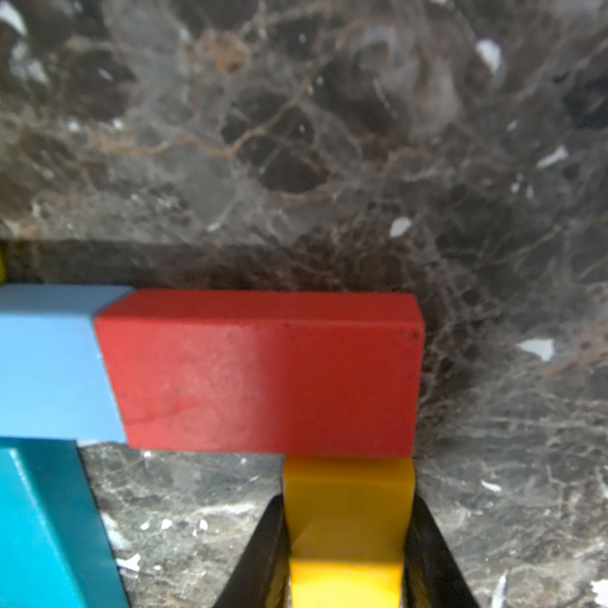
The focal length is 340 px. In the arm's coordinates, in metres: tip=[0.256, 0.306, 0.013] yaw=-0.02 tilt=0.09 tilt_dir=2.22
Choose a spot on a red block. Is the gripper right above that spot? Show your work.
Red block: at (267, 373)
Where the gripper would land: (345, 504)
Offset right in the image ≈ -0.014 m
Offset up in the image ≈ 0.048 m
Image right, in the arm's axes = (cos(yaw), sin(yaw)) = (cos(-0.02), sin(-0.02)) = (1.000, -0.020)
Image up, in the arm's axes = (-sin(yaw), cos(yaw)) = (0.020, 1.000)
Move = offset right × image right + offset up × image up = -0.014 × (1.000, -0.020) + 0.048 × (0.020, 1.000) = (-0.013, 0.048) m
New position = tip + move = (0.256, 0.306) + (-0.013, 0.048) = (0.243, 0.354) m
Distance to move = √((-0.013)² + 0.048²) = 0.050 m
Lined up (within 0.02 m)? 0.050 ≥ 0.02, so no
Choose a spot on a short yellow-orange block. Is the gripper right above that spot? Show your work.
Short yellow-orange block: at (348, 505)
Where the gripper would land: (345, 504)
Offset right in the image ≈ 0.001 m
Offset up in the image ≈ 0.015 m
Image right, in the arm's axes = (cos(yaw), sin(yaw)) = (cos(-0.02), sin(-0.02)) = (1.000, -0.020)
Image up, in the arm's axes = (-sin(yaw), cos(yaw)) = (0.020, 1.000)
Move = offset right × image right + offset up × image up = 0.001 × (1.000, -0.020) + 0.015 × (0.020, 1.000) = (0.001, 0.015) m
New position = tip + move = (0.256, 0.306) + (0.001, 0.015) = (0.257, 0.321) m
Distance to move = √(0.001² + 0.015²) = 0.015 m
Lined up (within 0.02 m)? 0.015 < 0.02, so yes
